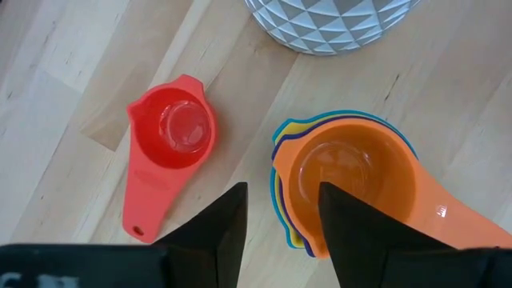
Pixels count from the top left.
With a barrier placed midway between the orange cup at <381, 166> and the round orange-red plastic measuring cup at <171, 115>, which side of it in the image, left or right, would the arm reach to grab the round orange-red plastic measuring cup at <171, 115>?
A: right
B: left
B
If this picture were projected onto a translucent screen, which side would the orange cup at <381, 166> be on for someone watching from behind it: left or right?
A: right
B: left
B
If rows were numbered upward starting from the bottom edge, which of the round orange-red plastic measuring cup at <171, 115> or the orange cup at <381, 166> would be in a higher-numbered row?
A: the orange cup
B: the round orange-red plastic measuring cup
B
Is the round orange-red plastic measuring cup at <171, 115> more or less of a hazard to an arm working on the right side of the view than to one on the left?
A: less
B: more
A
